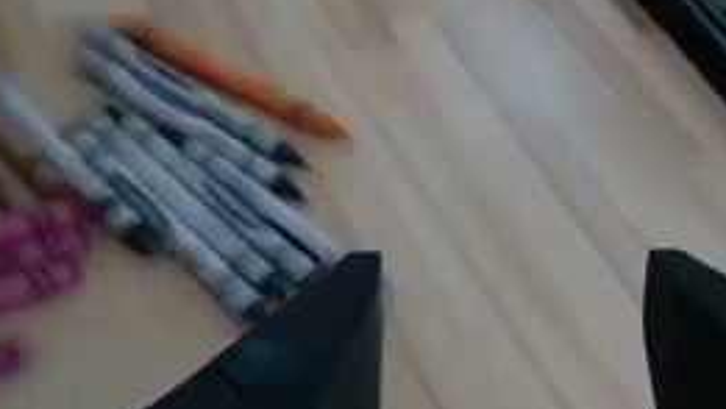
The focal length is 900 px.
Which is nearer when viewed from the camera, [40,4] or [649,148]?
[40,4]

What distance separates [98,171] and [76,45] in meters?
0.06

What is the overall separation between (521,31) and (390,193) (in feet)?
0.43

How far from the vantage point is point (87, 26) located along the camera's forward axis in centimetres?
32.7

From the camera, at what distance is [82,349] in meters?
0.25

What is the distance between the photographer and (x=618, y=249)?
33.9 centimetres

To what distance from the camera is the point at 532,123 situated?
369 mm

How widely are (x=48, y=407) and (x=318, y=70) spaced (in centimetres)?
16.3

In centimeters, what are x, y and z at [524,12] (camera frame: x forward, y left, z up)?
(41.9, -7.7, 9.1)

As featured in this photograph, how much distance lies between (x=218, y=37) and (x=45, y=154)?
0.09 metres

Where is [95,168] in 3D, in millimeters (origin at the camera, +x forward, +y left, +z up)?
(284, 81, 12)

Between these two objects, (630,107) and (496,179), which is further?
(630,107)

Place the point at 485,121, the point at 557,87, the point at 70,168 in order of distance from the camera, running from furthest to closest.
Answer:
the point at 557,87 → the point at 485,121 → the point at 70,168

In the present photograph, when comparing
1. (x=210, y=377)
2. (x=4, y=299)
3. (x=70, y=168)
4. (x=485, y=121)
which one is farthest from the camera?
(x=485, y=121)

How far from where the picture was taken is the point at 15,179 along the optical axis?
279 mm

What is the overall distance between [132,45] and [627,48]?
0.770ft

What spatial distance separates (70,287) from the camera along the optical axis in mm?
263

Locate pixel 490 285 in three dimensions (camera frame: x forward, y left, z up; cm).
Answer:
(31.0, -4.4, -2.7)

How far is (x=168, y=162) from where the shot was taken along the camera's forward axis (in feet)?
0.96

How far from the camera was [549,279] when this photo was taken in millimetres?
320

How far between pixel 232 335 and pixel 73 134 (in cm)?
8.3

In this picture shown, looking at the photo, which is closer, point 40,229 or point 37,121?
point 40,229

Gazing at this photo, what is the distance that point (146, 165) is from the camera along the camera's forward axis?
28.9cm
